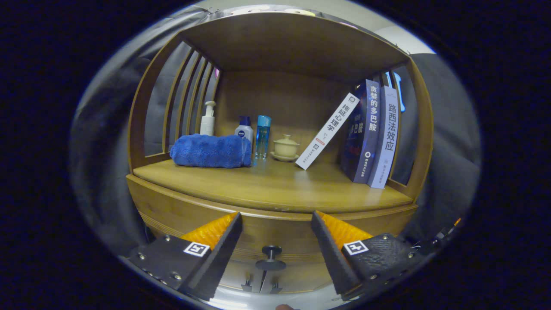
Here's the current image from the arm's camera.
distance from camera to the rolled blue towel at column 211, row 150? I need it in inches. 9.6
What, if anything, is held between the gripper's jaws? Nothing
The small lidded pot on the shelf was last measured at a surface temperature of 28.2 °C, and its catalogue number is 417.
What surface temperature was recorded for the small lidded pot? The small lidded pot's surface temperature was recorded as 28.2 °C.
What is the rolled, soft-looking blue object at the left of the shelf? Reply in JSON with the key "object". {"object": "towel"}
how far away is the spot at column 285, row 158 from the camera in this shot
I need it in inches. 15.4
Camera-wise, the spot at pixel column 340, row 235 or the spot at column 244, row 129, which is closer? spot at pixel column 340, row 235
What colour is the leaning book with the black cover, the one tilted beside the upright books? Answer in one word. White
